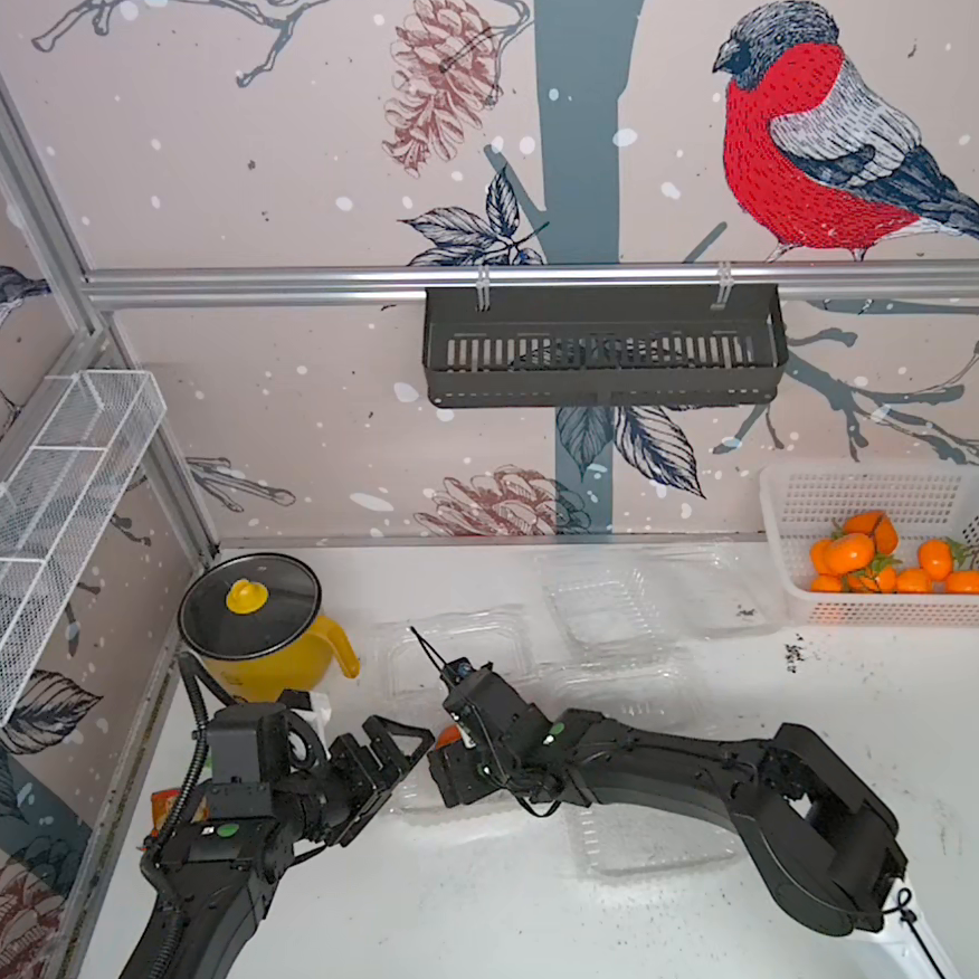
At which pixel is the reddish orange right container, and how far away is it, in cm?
(878, 525), 114.3 cm
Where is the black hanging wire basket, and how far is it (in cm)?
(705, 343), 95.6 cm
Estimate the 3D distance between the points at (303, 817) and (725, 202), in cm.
78.5
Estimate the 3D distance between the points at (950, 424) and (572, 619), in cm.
59.0
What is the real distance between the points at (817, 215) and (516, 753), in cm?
69.2
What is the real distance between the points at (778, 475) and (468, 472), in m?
0.45
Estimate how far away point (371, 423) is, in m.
1.13
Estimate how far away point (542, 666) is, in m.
1.05
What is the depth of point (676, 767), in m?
0.62
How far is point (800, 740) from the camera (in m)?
0.59
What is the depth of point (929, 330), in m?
1.03
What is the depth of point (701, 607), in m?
1.15
